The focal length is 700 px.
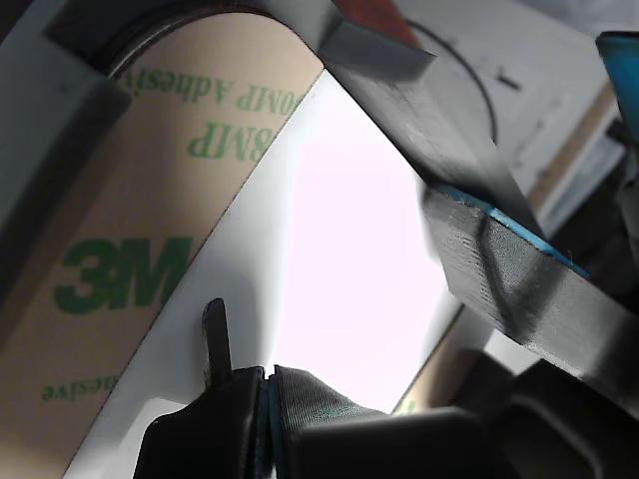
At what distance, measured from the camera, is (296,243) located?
0.402 feet

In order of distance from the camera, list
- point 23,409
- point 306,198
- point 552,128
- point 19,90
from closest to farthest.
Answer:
point 19,90 → point 23,409 → point 306,198 → point 552,128

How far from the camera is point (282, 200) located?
0.374 feet

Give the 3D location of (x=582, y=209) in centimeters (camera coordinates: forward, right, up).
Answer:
(195.2, 76.1, 14.0)

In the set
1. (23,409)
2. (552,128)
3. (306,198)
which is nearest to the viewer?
(23,409)

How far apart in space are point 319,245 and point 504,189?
0.039 metres

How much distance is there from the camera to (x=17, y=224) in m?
0.066

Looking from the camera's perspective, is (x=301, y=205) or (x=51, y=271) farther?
(x=301, y=205)

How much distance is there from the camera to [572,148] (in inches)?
67.78

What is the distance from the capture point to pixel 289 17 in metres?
0.101

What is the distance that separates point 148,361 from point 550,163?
1.725 meters

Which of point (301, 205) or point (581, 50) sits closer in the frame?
point (301, 205)

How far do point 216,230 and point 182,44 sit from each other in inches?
1.27

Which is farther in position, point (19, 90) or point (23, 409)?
point (23, 409)

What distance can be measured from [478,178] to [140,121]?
0.217ft

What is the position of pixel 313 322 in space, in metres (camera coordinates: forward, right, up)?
(0.139, -0.003, -0.014)

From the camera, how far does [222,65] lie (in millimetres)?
91

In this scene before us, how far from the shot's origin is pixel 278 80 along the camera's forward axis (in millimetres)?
99

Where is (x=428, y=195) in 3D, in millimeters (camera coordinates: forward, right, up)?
(143, 21, 13)

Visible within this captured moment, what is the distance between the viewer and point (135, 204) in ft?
0.300

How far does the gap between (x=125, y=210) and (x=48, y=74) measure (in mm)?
27

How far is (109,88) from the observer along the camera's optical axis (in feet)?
0.215

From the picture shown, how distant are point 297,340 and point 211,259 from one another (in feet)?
0.118
